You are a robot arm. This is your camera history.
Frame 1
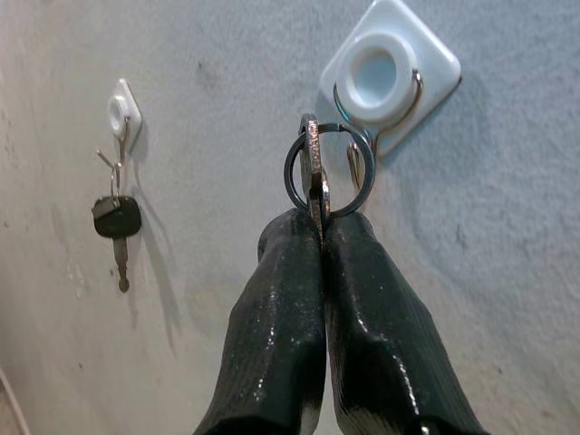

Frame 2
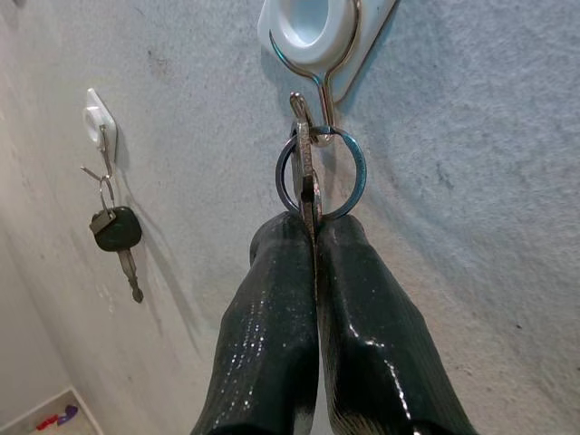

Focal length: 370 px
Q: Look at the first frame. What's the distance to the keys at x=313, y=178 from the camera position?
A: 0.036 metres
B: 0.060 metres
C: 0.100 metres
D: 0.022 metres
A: C
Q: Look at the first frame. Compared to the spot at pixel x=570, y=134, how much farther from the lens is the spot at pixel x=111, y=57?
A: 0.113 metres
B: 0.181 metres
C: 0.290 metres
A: B
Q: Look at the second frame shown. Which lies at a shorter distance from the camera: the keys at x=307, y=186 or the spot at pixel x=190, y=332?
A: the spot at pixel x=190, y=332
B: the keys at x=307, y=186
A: B
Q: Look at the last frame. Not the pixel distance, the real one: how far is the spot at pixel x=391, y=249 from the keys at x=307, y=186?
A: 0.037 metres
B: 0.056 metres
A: A
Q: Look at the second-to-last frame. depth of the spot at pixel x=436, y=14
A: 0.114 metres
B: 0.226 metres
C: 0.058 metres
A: A
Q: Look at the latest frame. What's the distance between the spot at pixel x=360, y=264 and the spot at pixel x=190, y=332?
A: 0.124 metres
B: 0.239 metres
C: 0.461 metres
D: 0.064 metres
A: B
